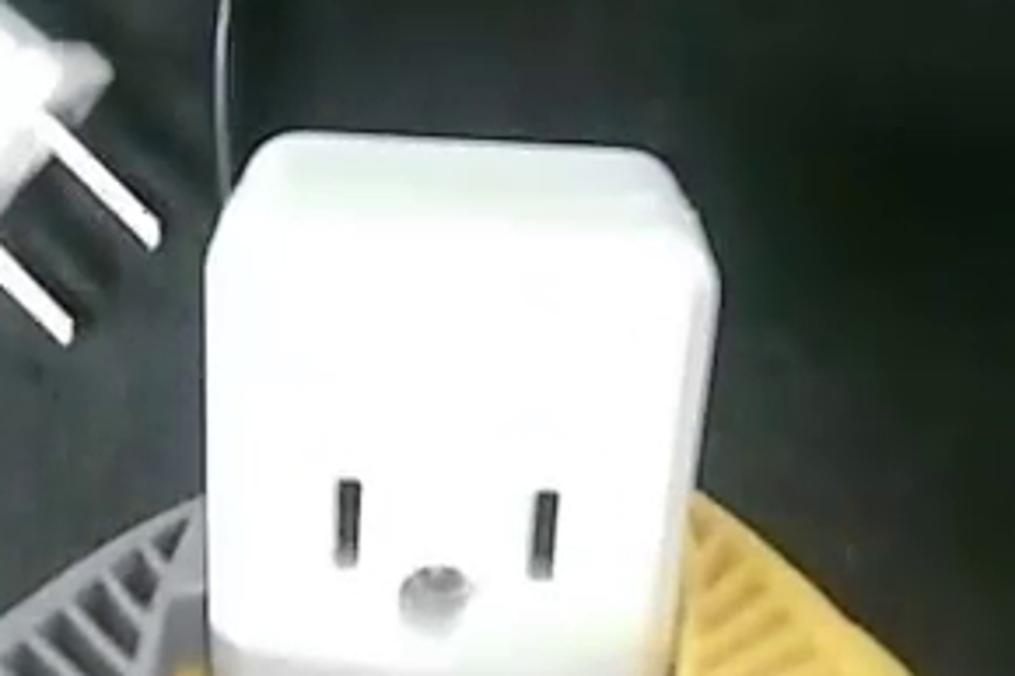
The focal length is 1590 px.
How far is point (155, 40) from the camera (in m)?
0.148
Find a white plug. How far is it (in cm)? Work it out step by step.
Location: (456, 330)
Edges: (209, 533), (681, 556)
Size in pixels = sqrt((681 - 209)^2 + (556 - 533)^2) = 473 px
True size ≈ 3.2 cm
Distance = focal length * true size / size in pixels = 1590 * 3.2 / 473 = 10.8 cm
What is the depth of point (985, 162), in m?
0.137
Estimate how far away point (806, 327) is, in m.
0.142
